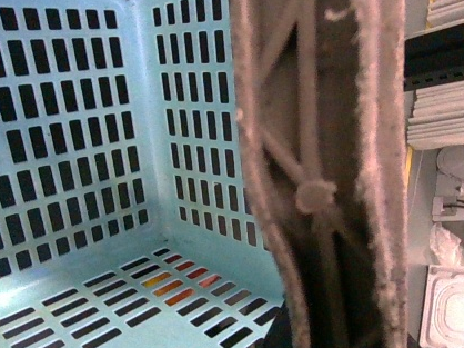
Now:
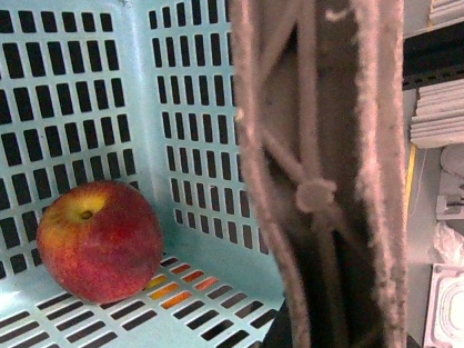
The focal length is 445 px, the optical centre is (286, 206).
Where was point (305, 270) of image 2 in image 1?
moved
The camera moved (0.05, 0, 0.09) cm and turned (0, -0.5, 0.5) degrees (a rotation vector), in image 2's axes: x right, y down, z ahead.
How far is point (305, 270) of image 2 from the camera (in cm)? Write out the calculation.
Match in image 1: it moved, so can't triangulate
Depth ≈ 7.4 cm
